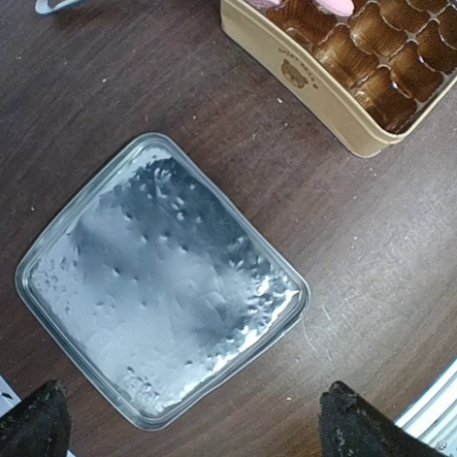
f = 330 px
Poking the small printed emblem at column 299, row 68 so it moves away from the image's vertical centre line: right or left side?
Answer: Left
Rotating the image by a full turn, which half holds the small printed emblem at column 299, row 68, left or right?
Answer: Right
